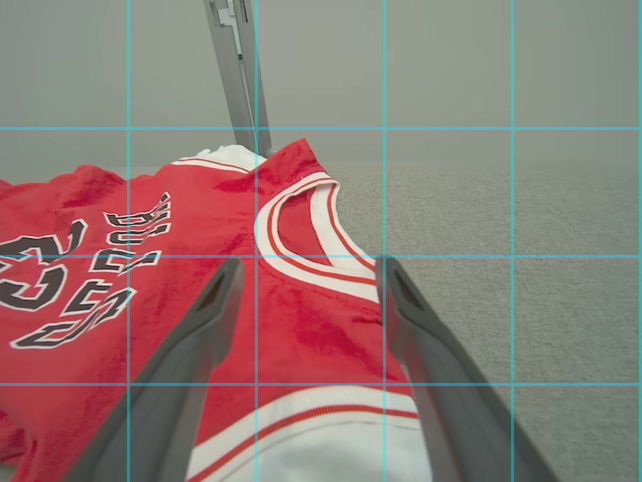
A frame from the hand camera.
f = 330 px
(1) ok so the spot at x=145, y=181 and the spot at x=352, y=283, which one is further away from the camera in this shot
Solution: The spot at x=145, y=181
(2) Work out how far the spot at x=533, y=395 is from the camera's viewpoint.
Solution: Approx. 0.160 m
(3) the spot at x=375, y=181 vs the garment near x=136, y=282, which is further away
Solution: The spot at x=375, y=181
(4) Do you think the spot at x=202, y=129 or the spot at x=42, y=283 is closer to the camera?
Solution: The spot at x=42, y=283
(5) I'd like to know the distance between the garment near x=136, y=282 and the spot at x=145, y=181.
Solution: Approx. 0.158 m
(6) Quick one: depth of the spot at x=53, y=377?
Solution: Approx. 0.143 m
